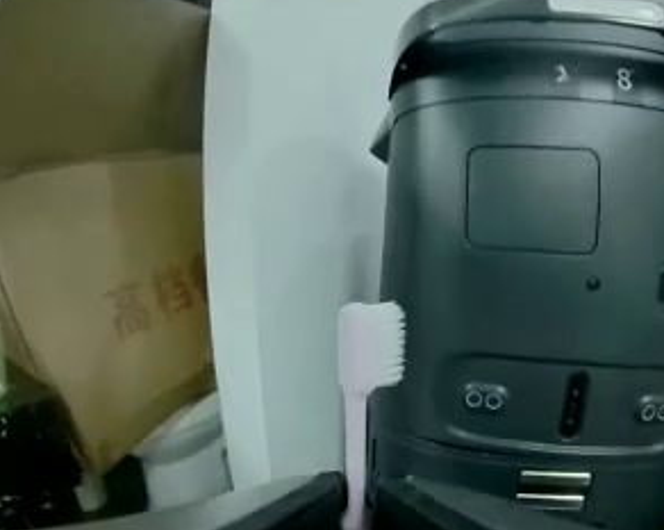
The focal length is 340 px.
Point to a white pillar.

(292, 123)

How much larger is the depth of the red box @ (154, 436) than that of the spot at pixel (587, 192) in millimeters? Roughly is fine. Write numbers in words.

Not visible

